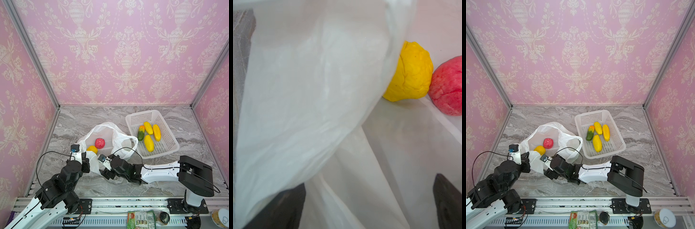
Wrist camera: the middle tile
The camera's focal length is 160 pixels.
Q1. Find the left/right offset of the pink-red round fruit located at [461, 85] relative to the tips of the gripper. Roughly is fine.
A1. Right 11 centimeters.

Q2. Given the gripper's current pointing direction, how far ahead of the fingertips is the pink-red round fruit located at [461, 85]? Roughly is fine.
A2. Approximately 11 centimeters.

